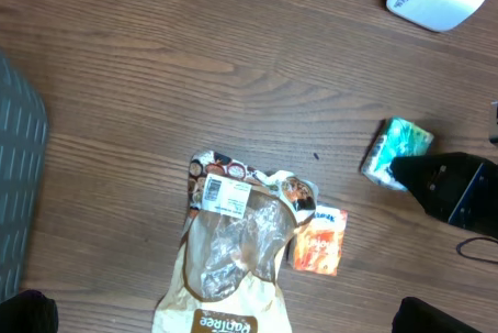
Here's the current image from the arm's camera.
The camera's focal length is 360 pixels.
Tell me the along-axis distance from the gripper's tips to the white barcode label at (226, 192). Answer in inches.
10.6 in.
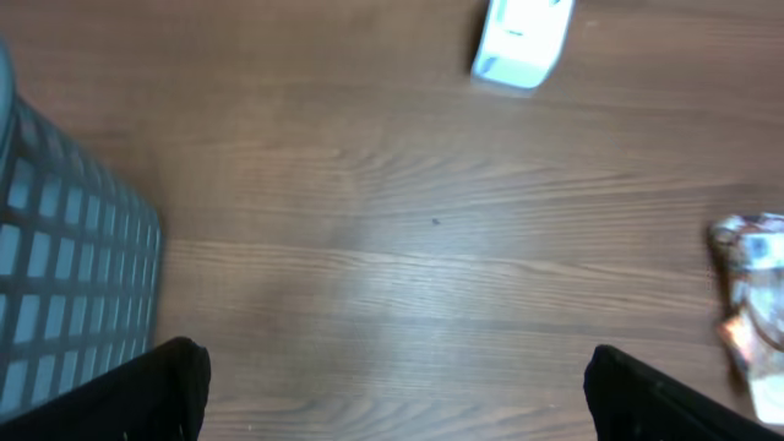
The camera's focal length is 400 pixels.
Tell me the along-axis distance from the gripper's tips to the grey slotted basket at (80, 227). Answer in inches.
6.7 in.
